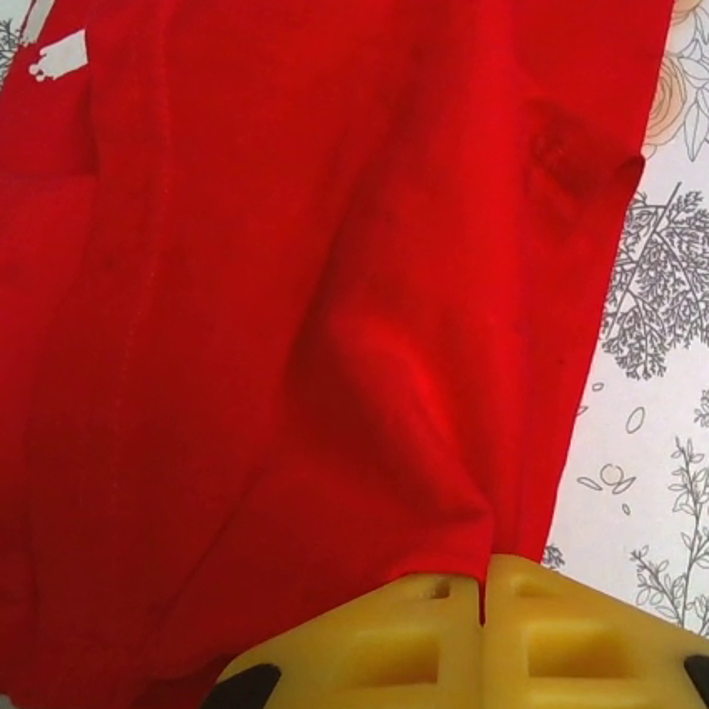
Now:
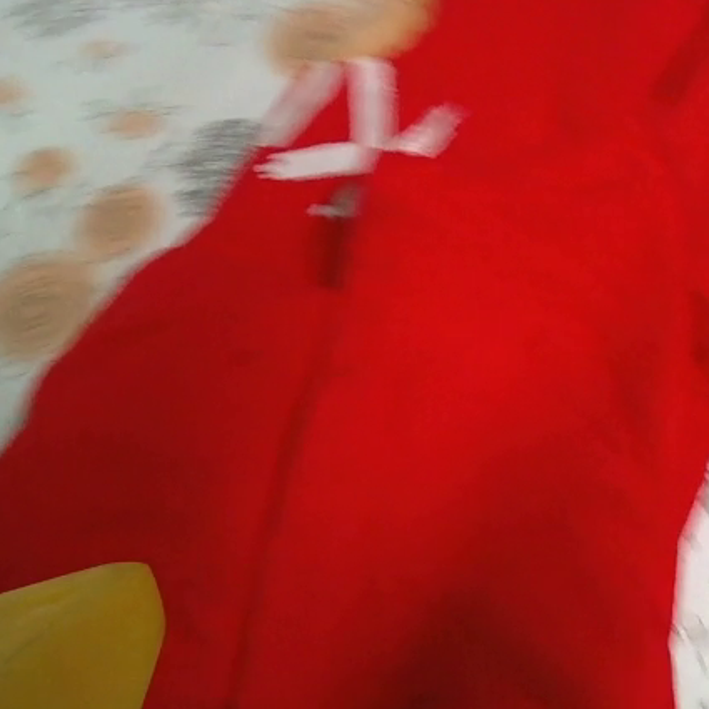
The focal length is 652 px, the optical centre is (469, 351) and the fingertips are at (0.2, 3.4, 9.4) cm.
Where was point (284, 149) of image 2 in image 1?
[55, 38]
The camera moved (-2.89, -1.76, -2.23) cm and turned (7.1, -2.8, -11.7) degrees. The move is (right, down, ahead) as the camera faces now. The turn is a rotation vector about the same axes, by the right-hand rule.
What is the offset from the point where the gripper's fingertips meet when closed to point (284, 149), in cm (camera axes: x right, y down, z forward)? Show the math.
In image 1: (55, 38)
Lens distortion: small
Without the rotation = (55, 38) rotated by (-7.1, 2.8, 11.7) degrees = (177, 72)
Disparity in x = 177 - 284 = -107 px
Pixels from centre = 177 - 469 = -292 px
Depth = (focal length · move right - pixels from centre · move ahead) / disparity = (652 · (-2.89) - (-292) · (-2.23)) / (-107) = (-1884.28 - 651.16) / (-107) = -2535.44 / (-107) = 23.7 cm
Right of the camera = (x - centre x) · depth / focal length = (284 - 469) · 23.7 / 652 = -6.7 cm
Down from the camera = (y - centre y) · depth / focal length = (149 - 351) · 23.7 / 652 = -7.3 cm
Offset = (right, down, depth) - fingertips = (-6.7, -7.3, 23.7) - (0.2, 3.4, 9.4) = (-6.9, -10.7, 14.3) cm
Between the fingers? no
